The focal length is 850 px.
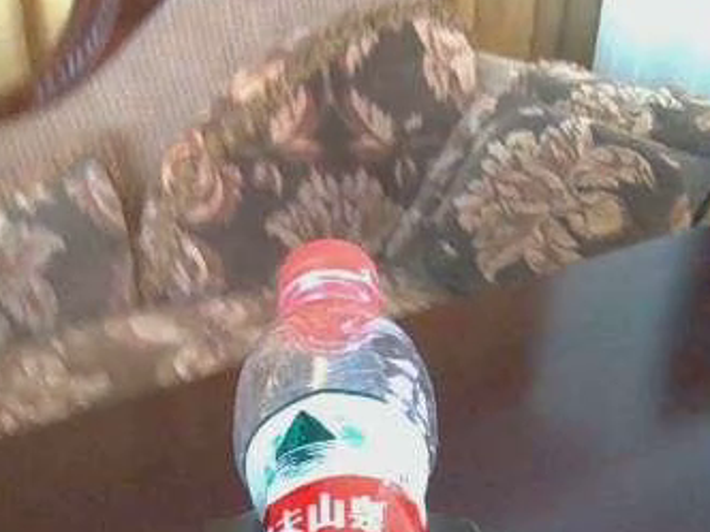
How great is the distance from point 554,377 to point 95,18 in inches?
51.44

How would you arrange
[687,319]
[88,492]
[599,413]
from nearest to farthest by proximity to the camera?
1. [88,492]
2. [599,413]
3. [687,319]

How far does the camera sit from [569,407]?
469mm

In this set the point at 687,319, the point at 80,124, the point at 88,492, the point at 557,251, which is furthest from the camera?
the point at 80,124

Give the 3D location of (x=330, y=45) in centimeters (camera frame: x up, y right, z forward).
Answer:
(38.6, -4.6, 152.8)

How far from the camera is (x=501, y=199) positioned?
135.8 centimetres

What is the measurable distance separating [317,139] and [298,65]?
133 mm

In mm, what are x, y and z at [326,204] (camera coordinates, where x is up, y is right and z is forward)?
(109, -54, 1532)

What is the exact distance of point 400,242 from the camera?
1.58m

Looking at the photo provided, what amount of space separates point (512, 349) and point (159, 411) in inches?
8.54

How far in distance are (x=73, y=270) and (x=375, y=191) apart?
1.864 feet

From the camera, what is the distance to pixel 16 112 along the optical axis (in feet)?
4.89

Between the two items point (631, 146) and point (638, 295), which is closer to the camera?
point (638, 295)

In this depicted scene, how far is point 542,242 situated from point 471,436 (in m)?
0.90

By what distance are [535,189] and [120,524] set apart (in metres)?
1.07

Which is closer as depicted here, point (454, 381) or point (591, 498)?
point (591, 498)

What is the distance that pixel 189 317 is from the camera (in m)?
1.38

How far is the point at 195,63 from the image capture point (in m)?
1.60

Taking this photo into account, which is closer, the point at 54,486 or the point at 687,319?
the point at 54,486

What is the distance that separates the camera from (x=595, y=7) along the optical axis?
2.66 metres

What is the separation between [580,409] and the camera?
467 mm

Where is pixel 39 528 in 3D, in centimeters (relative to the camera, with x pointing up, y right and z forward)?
(-11.8, -14.2, 36.0)

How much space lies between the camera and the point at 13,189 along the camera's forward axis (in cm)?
135.3
